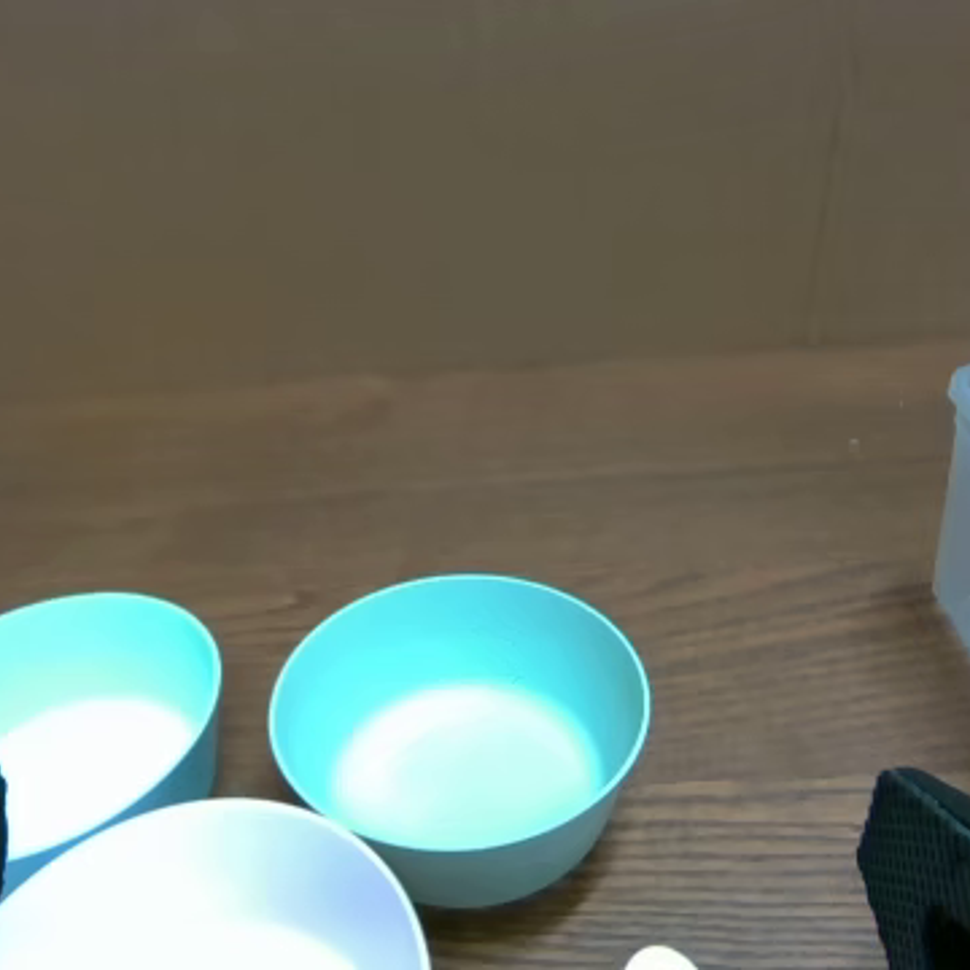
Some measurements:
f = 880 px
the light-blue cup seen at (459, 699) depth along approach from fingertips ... 192mm
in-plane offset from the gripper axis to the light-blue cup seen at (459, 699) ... 6mm right, 146mm down
